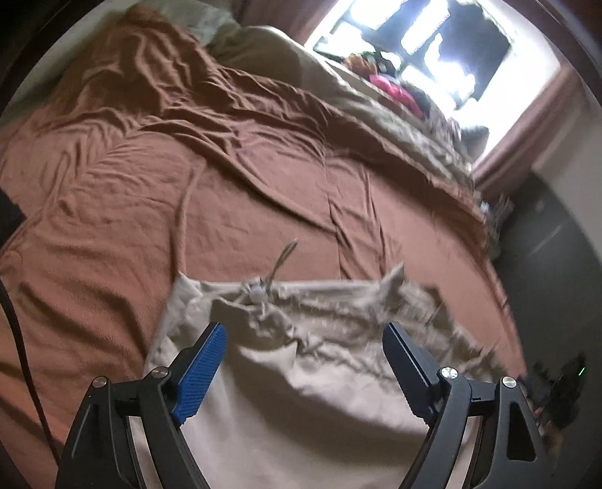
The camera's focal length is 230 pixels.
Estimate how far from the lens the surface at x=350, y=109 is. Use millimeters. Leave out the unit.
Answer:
788
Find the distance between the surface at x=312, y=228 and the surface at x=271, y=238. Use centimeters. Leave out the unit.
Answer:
7.7
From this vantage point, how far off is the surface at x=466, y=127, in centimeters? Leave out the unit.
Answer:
140.6
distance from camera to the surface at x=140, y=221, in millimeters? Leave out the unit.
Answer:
218
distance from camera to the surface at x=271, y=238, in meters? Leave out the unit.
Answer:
0.299
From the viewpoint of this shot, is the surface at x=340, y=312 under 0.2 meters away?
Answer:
nope
